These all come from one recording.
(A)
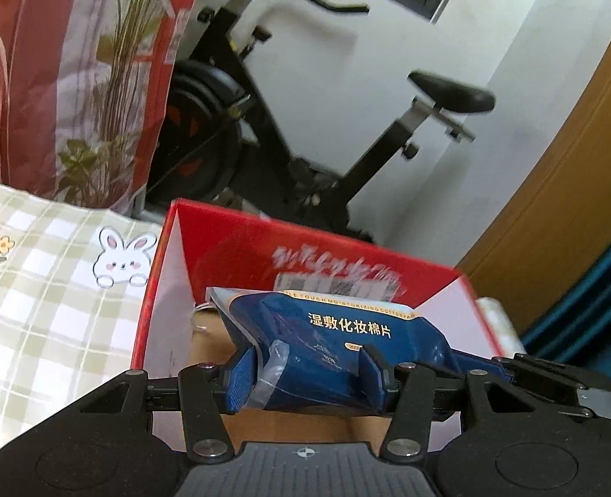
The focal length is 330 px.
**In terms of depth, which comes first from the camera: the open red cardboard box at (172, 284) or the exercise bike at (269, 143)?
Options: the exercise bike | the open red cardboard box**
the open red cardboard box

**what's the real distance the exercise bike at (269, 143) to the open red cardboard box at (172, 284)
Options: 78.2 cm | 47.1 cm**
78.2 cm

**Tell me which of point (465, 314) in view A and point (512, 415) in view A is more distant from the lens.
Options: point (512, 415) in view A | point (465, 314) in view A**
point (465, 314) in view A

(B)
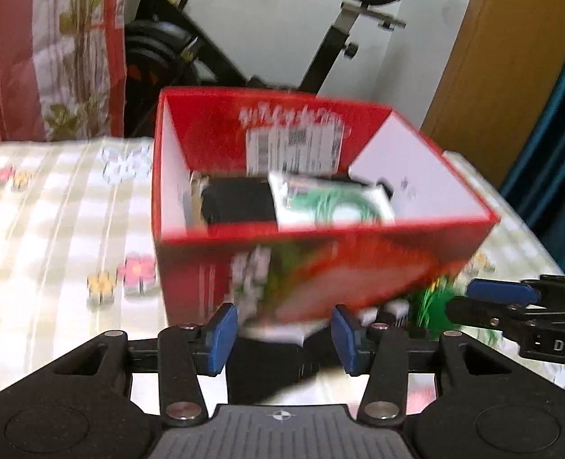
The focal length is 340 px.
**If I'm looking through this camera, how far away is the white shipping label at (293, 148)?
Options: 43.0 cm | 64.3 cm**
43.0 cm

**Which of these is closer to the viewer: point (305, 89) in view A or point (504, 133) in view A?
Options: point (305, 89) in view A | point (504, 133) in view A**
point (504, 133) in view A

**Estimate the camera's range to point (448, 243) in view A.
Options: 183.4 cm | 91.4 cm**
91.4 cm

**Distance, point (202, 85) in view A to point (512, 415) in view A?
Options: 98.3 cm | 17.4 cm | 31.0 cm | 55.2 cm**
98.3 cm

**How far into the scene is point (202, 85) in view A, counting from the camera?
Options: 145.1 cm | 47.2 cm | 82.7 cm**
82.7 cm

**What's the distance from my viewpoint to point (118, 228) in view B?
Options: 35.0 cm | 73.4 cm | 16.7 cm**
35.0 cm

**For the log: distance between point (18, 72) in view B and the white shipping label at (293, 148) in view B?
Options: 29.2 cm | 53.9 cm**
53.9 cm

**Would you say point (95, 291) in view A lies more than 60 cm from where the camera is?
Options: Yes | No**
No

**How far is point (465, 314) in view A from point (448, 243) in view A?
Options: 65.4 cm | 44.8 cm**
65.4 cm

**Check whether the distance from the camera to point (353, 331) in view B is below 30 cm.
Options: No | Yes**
Yes

